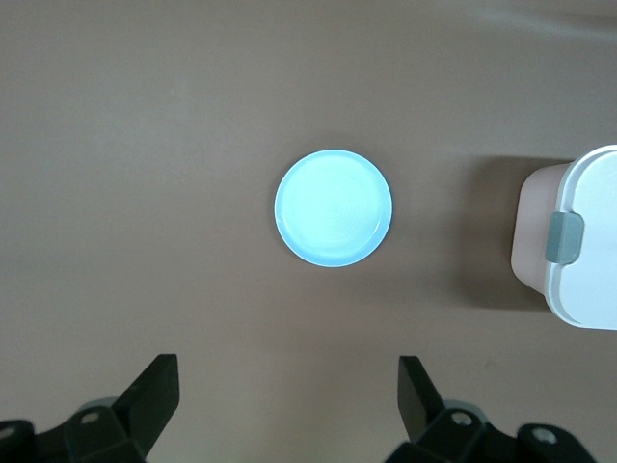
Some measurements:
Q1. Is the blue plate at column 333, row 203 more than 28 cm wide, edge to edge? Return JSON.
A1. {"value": false}

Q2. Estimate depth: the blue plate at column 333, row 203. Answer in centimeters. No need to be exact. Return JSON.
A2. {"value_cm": 60}

